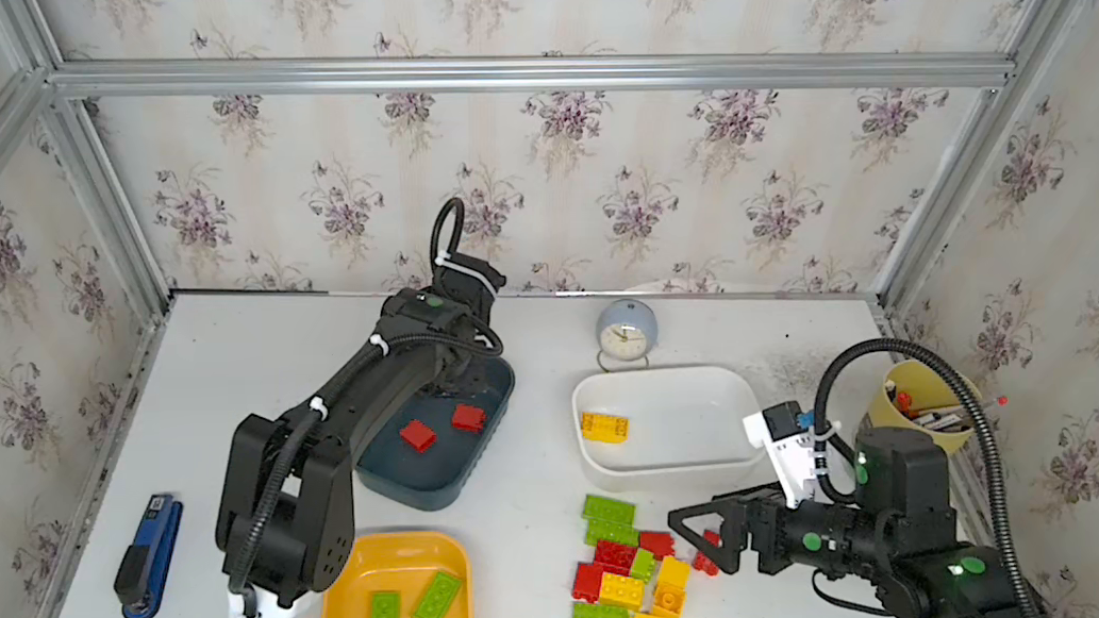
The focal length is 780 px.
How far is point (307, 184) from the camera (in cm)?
115.3
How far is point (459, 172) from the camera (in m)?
1.153
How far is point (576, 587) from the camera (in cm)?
91.5
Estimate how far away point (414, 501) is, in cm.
99.2
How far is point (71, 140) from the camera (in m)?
1.000
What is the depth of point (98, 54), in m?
1.016
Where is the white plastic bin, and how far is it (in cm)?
(653, 429), 109.0 cm
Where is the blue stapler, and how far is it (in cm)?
(140, 580), 89.2 cm
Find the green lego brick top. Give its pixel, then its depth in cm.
(603, 519), 98.0 cm
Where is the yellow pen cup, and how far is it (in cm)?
(916, 393), 96.0 cm
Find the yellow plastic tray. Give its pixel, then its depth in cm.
(396, 617), 91.0 cm
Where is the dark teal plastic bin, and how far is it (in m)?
(434, 451), 1.052 m
